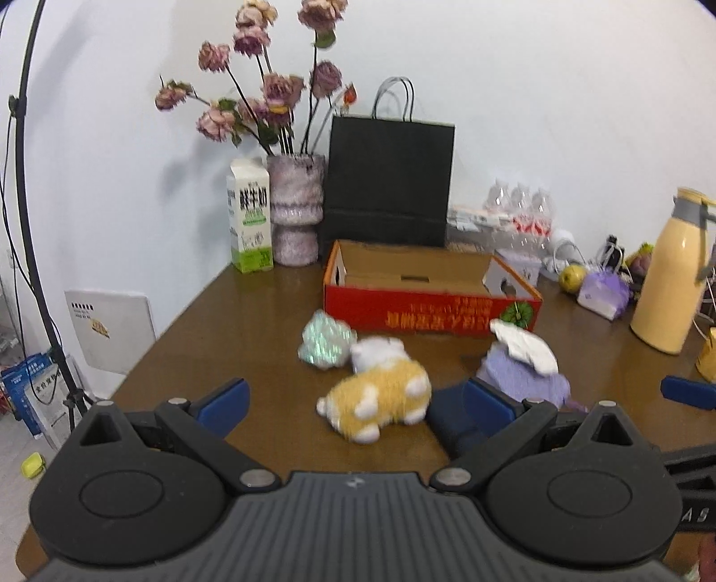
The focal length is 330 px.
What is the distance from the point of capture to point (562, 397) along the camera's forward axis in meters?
0.340

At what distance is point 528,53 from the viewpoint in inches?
23.20

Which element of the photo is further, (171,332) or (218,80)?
(218,80)

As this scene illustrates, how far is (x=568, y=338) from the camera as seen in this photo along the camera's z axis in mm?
490

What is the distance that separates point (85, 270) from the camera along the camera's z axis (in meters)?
0.852

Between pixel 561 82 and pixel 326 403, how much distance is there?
0.926m

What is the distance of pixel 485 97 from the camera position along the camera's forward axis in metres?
0.656

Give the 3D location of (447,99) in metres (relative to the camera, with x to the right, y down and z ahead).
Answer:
(0.214, -0.468, 0.665)

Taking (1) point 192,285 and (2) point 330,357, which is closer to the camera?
(2) point 330,357

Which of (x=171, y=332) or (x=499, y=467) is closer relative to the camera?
(x=499, y=467)

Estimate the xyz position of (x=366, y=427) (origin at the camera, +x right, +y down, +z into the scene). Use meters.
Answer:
(0.009, 0.116, 0.285)

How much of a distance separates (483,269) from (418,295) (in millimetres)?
292

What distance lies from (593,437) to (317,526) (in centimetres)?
7.5

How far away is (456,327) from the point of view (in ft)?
1.556

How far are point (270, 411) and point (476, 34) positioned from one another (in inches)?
34.98

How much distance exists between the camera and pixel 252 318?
1.645 ft

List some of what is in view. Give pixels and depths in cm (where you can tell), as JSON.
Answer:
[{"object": "purple cloth", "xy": [524, 376], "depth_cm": 31.4}, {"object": "black paper bag", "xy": [387, 179], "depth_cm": 64.8}, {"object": "milk carton", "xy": [249, 215], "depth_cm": 63.0}, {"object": "yellow thermos", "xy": [671, 269]}, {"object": "open red cardboard box", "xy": [430, 309], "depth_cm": 46.0}, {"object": "shiny iridescent packet", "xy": [325, 343], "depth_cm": 37.3}]

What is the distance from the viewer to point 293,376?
38.1 centimetres
